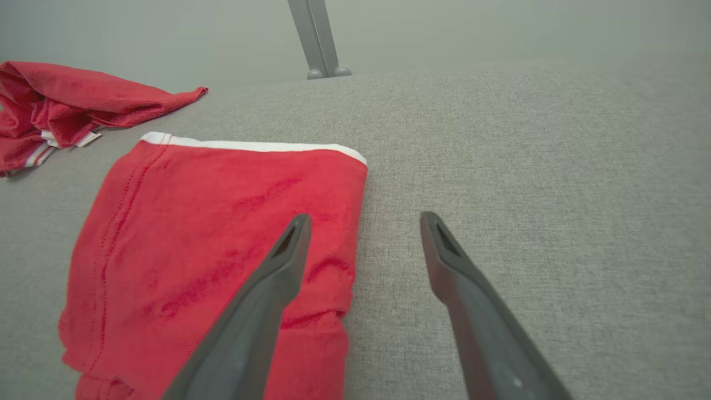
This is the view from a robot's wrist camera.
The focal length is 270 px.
| point-to-point distance the spot at pixel (325,208)–the folded garment at (210,250) | 6.7 cm |
| point-to-point distance the spot at pixel (101,293)–the spot at pixel (203,244) | 5.5 cm |
| point-to-point distance the spot at pixel (606,380)–the spot at pixel (499,190) | 11.1 cm |
| point-to-point distance the spot at pixel (456,20)–the spot at pixel (183,282) | 60.7 cm |
| nearer item, the spot at pixel (606,380) vs the spot at pixel (101,293) | The spot at pixel (606,380) |
| lens-to-folded garment at (210,250) distance | 15.0 cm |
| estimated depth of the spot at pixel (456,20) | 51.5 cm |
